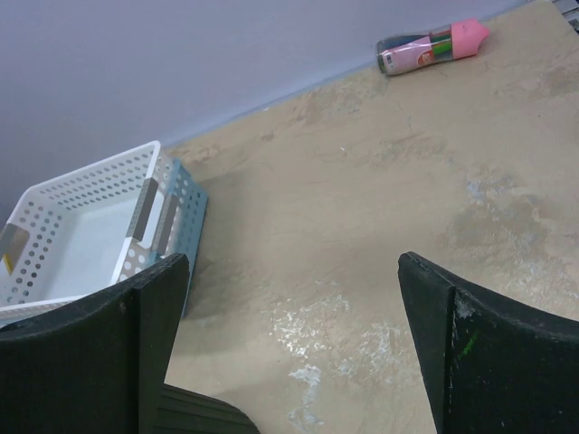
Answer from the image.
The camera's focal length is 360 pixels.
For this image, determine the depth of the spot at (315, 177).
The spot at (315, 177) sits about 46.5 centimetres away.

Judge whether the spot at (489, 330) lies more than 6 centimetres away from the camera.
yes

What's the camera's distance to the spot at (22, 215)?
That's 54.2 centimetres.

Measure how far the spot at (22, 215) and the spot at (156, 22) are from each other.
Straight line: 35.8 centimetres.

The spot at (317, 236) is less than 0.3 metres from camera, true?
no

